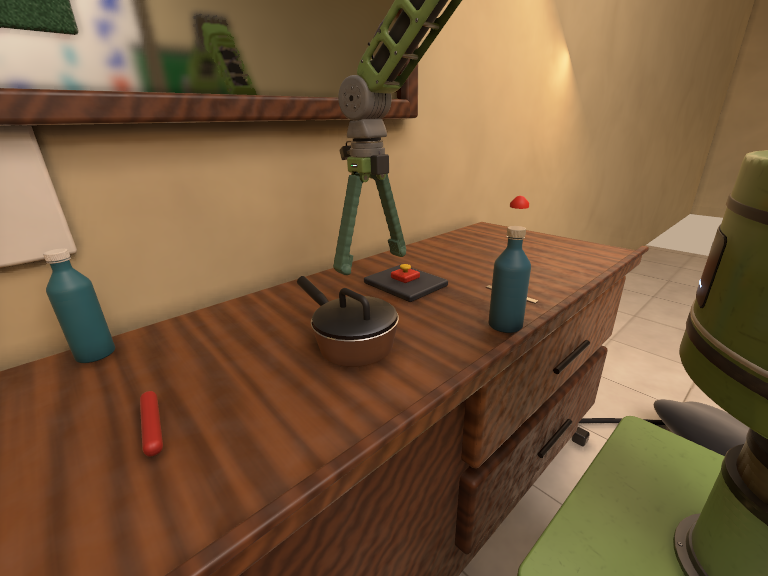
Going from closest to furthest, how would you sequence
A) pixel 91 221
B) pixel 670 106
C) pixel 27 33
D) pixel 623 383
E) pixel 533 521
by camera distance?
pixel 27 33, pixel 91 221, pixel 533 521, pixel 623 383, pixel 670 106

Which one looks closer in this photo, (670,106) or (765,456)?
(765,456)

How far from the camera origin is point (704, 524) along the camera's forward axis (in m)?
0.560

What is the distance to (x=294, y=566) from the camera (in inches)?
20.25

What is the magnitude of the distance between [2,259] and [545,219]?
6.837ft

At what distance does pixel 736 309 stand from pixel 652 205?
3.775 m

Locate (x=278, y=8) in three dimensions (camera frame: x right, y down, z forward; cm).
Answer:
(-22.4, -59.2, 79.4)

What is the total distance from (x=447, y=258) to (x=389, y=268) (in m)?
0.214

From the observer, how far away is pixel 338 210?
3.580 ft

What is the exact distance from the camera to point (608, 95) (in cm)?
212.7

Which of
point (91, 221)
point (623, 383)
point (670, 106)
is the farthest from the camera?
point (670, 106)

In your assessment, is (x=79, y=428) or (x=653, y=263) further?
(x=653, y=263)

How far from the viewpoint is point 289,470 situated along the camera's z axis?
44.8 cm

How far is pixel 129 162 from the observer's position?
2.385 feet

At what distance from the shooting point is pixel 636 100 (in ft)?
8.005

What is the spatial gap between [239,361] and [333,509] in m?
0.289

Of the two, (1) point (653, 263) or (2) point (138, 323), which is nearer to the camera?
(2) point (138, 323)

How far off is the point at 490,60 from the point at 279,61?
87.8cm

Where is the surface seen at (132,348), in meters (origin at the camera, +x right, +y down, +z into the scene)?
(-0.476, 0.114, 0.709)

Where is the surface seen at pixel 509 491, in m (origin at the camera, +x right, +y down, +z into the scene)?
(0.317, 0.514, 0.948)

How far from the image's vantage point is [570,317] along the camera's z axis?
2.814 feet

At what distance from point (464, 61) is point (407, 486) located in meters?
1.294

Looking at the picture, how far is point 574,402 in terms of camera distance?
3.729 ft
